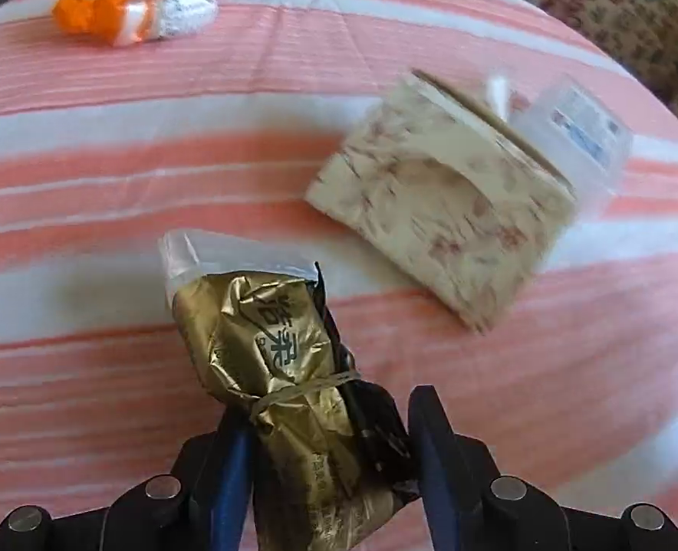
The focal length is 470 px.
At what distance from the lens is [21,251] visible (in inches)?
5.18

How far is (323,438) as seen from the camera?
9.4cm

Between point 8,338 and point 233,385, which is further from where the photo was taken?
point 8,338

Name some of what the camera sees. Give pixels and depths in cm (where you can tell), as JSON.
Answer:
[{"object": "gold wrapper", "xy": [291, 408], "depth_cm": 9.5}, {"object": "orange-and-white wrapper", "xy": [149, 1], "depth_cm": 17.6}, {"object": "floral paper packet", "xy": [452, 201], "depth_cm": 15.1}, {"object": "clear plastic box", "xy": [578, 132]}]

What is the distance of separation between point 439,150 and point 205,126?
0.302 ft

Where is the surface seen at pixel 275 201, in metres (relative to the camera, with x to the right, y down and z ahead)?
(-0.023, -0.027, 0.168)

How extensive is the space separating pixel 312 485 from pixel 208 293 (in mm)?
46

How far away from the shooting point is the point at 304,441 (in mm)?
93

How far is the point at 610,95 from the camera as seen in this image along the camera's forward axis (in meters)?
0.310

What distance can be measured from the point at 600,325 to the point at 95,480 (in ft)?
0.636

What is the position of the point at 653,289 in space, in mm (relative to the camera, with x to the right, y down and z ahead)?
(160, 7, 204)

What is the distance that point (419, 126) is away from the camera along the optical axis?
0.499ft

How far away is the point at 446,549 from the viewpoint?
0.074 m

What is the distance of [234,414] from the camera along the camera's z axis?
9.8cm

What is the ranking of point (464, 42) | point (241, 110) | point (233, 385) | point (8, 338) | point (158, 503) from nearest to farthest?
point (158, 503)
point (233, 385)
point (8, 338)
point (241, 110)
point (464, 42)

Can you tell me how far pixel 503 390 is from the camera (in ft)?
0.500

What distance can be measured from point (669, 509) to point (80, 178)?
0.265 meters
